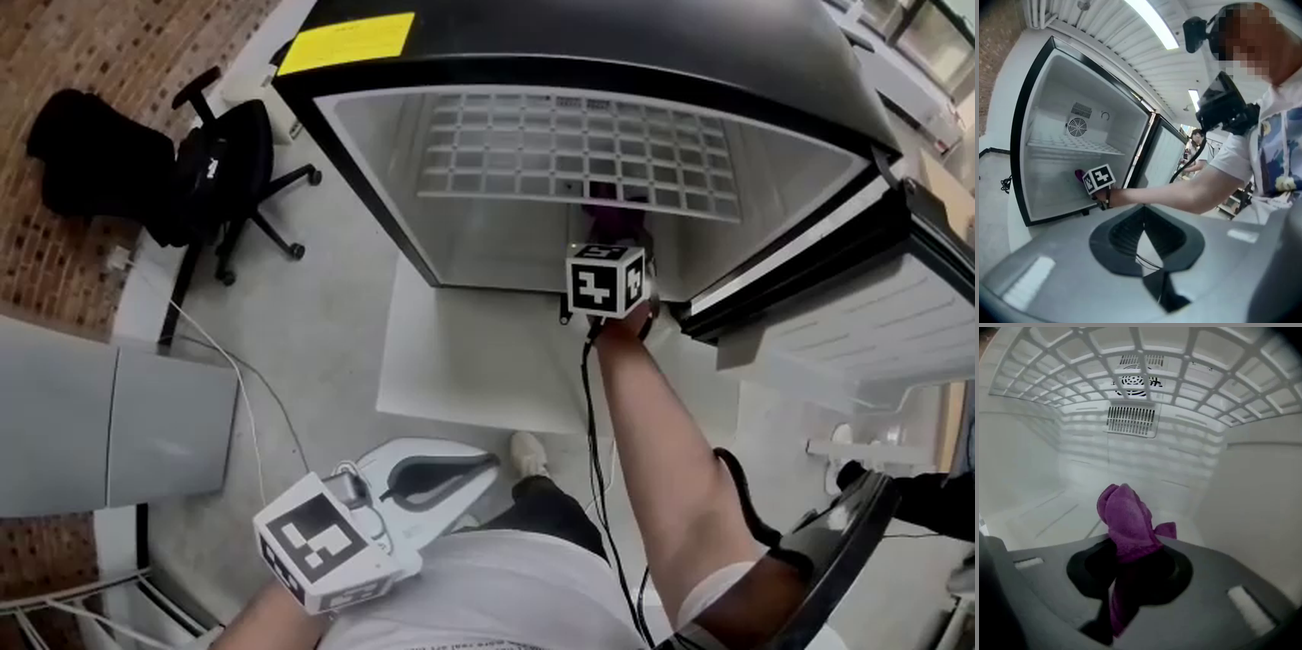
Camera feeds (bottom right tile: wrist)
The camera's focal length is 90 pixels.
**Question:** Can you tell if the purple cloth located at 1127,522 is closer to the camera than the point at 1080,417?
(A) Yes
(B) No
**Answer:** A

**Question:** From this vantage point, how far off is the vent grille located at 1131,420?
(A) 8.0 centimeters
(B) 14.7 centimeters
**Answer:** B

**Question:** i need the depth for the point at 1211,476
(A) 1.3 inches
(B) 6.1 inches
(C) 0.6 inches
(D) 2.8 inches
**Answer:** B

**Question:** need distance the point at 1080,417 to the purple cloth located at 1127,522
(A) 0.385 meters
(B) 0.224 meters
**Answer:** B

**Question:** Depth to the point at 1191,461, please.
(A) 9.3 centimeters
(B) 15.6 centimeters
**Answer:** B

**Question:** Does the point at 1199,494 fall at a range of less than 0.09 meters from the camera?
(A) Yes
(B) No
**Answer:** B

